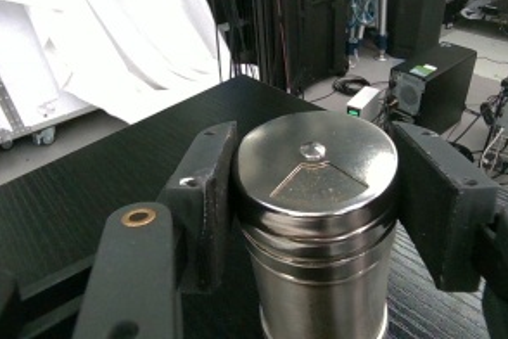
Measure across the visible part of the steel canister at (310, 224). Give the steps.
Physical span ~ 3.4 cm
Opposite edges: (239, 224), (394, 224)
Apparent span = 394 - 239 = 155 px
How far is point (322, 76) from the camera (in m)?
2.140
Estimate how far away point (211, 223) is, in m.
0.073
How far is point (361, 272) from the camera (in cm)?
7.7
